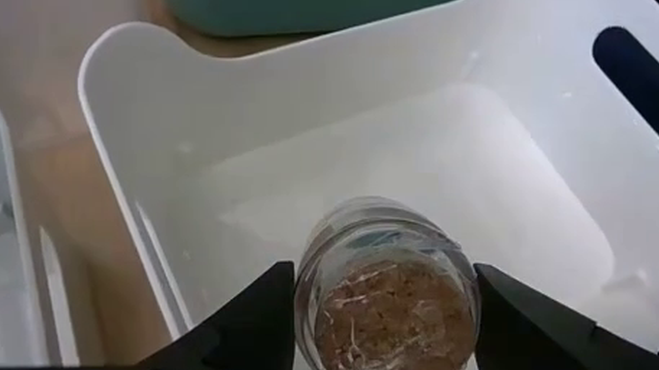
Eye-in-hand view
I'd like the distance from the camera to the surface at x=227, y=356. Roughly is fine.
6 centimetres.
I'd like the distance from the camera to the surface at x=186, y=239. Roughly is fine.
18 centimetres.
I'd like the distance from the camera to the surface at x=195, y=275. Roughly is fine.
17 centimetres.
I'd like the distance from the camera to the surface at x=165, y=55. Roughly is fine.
14 centimetres.
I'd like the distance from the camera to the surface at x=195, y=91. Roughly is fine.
16 centimetres.
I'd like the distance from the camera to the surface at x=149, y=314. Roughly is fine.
17 centimetres.
